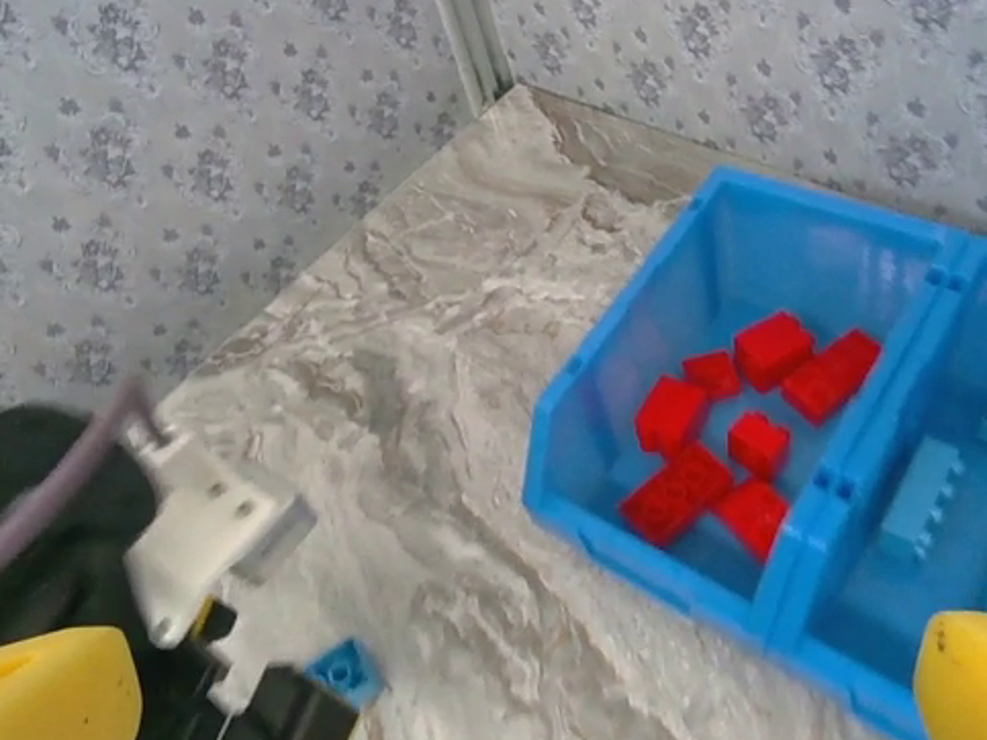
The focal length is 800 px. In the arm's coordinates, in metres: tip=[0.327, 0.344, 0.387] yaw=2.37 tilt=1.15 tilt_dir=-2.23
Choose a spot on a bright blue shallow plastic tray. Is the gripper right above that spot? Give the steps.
Bright blue shallow plastic tray: pixel (975, 317)
Going straight down, the gripper lands: below the image
Gap right in the image ≈ 0.195 m
Gap up in the image ≈ 0.268 m
Image right, in the arm's axes = (cos(yaw), sin(yaw)) = (cos(2.37), sin(2.37)) = (-0.717, 0.697)
Image up, in the arm's axes = (-sin(yaw), cos(yaw)) = (-0.697, -0.717)
Move = gap right * image right + gap up * image up = 0.195 * (-0.717, 0.697) + 0.268 * (-0.697, -0.717) = (-0.327, -0.056) m
Target = tip + move = (0.327, 0.344) + (-0.327, -0.056) = (0.000, 0.288) m
Length of the move = sqrt((-0.327)^2 + (-0.056)^2) = 0.332 m
Lined up (within 0.02 m)? 0.332 >= 0.02, so no
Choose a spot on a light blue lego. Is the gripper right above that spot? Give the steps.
Light blue lego: pixel (916, 507)
Going straight down, the gripper lands: below the image
Gap right in the image ≈ 0.139 m
Gap up in the image ≈ 0.174 m
Image right, in the arm's axes = (cos(yaw), sin(yaw)) = (cos(2.37), sin(2.37)) = (-0.717, 0.697)
Image up, in the arm's axes = (-sin(yaw), cos(yaw)) = (-0.697, -0.717)
Move = gap right * image right + gap up * image up = 0.139 * (-0.717, 0.697) + 0.174 * (-0.697, -0.717) = (-0.221, -0.028) m
Target = tip + move = (0.327, 0.344) + (-0.221, -0.028) = (0.106, 0.316) m
Length of the move = sqrt((-0.221)^2 + (-0.028)^2) = 0.223 m
Lined up (within 0.02 m)? 0.223 >= 0.02, so no
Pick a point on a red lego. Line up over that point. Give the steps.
Red lego: pixel (771, 348)
Going straight down, the gripper lands: below the image
Gap right in the image ≈ 0.087 m
Gap up in the image ≈ 0.293 m
Image right, in the arm's axes = (cos(yaw), sin(yaw)) = (cos(2.37), sin(2.37)) = (-0.717, 0.697)
Image up, in the arm's axes = (-sin(yaw), cos(yaw)) = (-0.697, -0.717)
Move = gap right * image right + gap up * image up = 0.087 * (-0.717, 0.697) + 0.293 * (-0.697, -0.717) = (-0.267, -0.149) m
Target = tip + move = (0.327, 0.344) + (-0.267, -0.149) = (0.060, 0.195) m
Length of the move = sqrt((-0.267)^2 + (-0.149)^2) = 0.306 m
Lined up before the move (within 0.02 m)? 0.306 >= 0.02, so no
